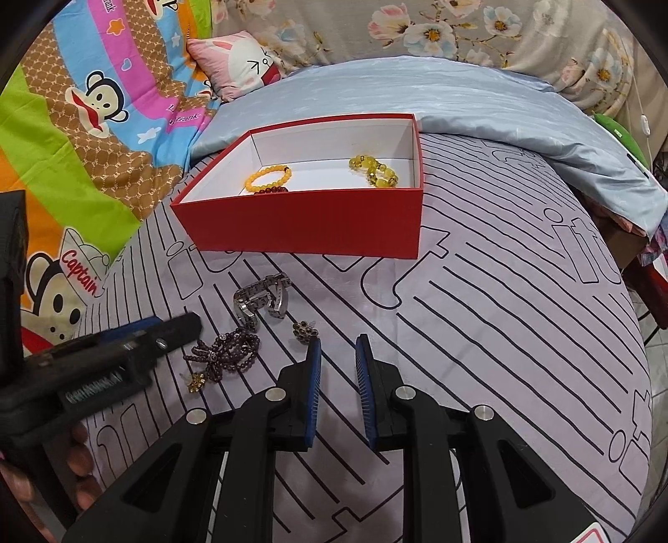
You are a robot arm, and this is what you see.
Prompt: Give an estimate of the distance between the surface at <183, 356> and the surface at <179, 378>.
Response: Looks like 1.9 centimeters.

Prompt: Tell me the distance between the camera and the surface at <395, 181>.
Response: Around 26.6 centimeters.

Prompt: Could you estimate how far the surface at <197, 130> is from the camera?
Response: Estimated at 48.4 centimeters.

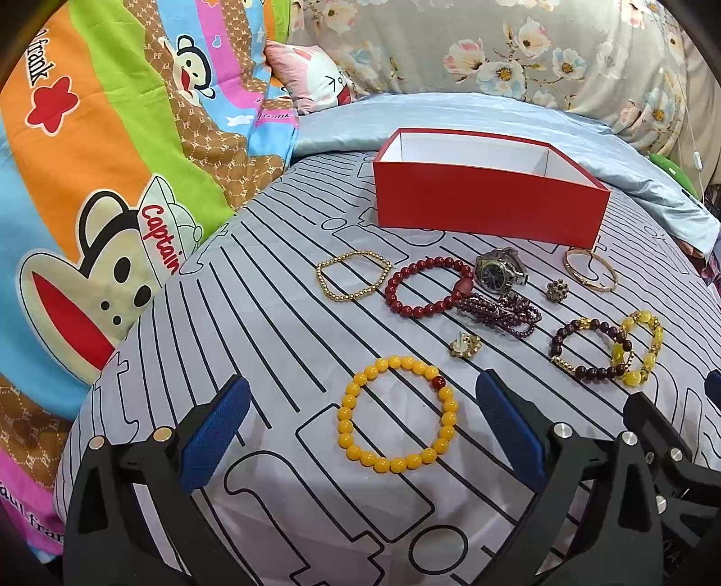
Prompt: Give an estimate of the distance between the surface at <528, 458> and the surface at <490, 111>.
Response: Looks like 100.7 centimeters.

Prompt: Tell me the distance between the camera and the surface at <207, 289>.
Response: Around 22.5 centimeters.

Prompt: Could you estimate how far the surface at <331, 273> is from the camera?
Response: Estimated at 22.1 centimeters.

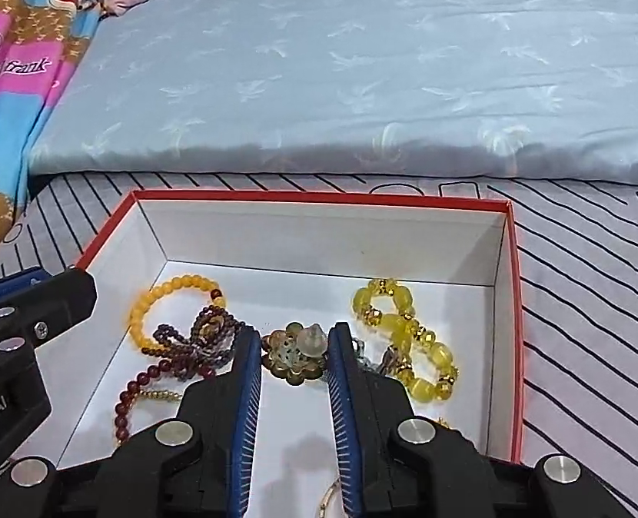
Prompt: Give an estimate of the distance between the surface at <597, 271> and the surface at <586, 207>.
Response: Looks like 5.9 centimeters.

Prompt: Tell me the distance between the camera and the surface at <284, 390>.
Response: Around 24.9 centimeters.

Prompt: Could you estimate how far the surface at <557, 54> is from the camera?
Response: Estimated at 39.9 centimeters.

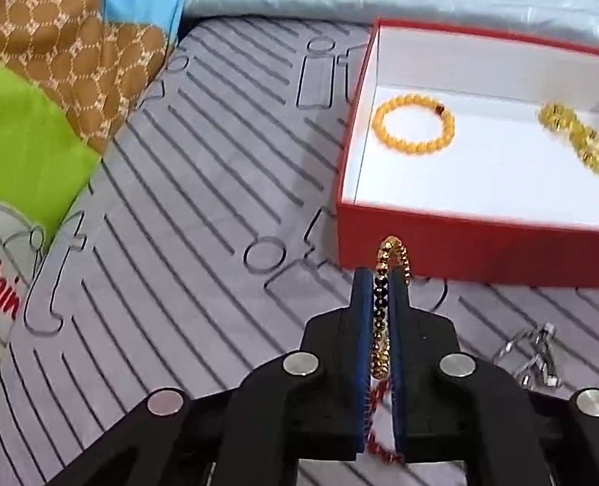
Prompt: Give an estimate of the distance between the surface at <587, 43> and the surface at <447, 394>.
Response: Looks like 44.0 centimeters.

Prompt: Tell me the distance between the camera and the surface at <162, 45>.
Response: Around 41.0 centimeters.

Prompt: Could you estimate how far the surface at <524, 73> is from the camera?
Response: Estimated at 30.3 centimeters.

